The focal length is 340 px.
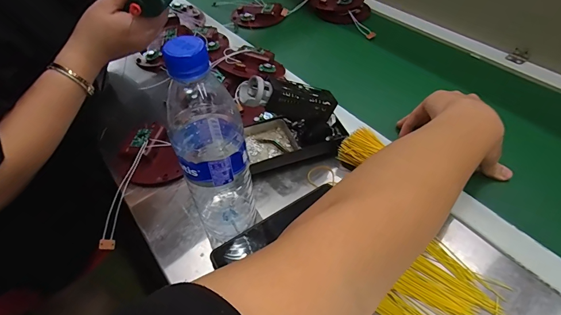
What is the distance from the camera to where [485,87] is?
2.119ft

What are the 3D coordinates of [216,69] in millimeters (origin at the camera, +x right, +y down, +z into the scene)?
(-105, -146, 562)

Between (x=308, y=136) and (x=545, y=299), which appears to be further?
(x=308, y=136)

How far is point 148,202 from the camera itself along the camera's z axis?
43.6 cm

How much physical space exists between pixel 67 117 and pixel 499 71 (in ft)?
2.317

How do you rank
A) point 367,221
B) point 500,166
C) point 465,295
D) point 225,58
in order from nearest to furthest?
point 367,221
point 465,295
point 500,166
point 225,58

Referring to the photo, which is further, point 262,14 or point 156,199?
point 262,14

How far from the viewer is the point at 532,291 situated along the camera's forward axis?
33.8 centimetres

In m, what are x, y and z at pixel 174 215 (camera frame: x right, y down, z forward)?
(-0.131, 0.072, 0.420)

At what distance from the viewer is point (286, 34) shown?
30.18 inches

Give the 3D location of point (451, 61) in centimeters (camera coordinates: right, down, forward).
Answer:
(33.5, -18.9, 66.7)

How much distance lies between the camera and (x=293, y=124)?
0.489 m

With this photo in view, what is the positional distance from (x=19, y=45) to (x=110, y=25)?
148 millimetres

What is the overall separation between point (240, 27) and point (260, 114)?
0.338 metres

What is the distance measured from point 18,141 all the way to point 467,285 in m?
0.492

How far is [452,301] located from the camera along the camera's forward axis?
327 mm

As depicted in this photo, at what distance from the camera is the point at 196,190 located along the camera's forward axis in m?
0.377

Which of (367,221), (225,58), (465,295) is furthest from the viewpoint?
(225,58)

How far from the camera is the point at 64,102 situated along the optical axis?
410mm

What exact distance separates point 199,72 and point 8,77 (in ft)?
1.248

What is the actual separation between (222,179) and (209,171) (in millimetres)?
17

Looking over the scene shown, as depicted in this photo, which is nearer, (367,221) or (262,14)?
(367,221)

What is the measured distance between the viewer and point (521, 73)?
0.608 m
